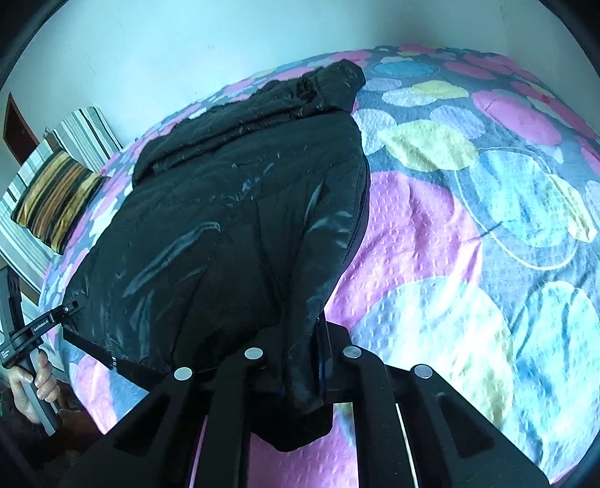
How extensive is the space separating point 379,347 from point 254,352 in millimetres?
69

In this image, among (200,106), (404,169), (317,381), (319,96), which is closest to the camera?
(317,381)

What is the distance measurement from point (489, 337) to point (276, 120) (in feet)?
1.021

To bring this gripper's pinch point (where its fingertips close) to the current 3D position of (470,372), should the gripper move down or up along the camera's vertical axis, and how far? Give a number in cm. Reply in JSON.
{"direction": "down", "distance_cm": 2.6}

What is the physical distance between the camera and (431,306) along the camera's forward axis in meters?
0.112

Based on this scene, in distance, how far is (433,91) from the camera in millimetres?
255

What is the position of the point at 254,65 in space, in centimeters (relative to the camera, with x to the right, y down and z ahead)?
(-18.0, -67.4, 61.9)

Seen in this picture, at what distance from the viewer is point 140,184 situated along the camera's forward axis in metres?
0.337

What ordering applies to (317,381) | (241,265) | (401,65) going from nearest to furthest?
(317,381) → (241,265) → (401,65)

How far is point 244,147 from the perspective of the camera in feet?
0.828

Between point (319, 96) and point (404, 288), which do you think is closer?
point (404, 288)

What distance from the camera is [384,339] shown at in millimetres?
112

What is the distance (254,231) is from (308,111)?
0.189 meters

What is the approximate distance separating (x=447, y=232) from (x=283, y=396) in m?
0.136

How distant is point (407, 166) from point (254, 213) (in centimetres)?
13.8

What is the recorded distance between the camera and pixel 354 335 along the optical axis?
11.9 cm

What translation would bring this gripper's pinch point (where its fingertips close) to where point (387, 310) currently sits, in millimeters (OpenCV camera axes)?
(45, -4, -9)

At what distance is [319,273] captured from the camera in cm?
11.1

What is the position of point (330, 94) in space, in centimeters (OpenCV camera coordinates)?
(3.5, -20.8, 25.2)

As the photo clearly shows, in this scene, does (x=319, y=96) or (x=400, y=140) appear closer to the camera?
(x=400, y=140)

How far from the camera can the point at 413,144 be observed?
197 mm

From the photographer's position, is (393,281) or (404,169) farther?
(404,169)

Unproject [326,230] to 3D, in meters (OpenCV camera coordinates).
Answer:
(0.013, -0.012, 0.128)

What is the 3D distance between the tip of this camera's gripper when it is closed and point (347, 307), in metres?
0.025

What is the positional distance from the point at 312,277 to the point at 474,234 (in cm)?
11.3

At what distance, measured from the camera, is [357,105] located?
0.281 m

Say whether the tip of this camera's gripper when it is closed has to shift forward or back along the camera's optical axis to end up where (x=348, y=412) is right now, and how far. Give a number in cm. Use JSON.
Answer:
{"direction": "back", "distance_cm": 3.3}
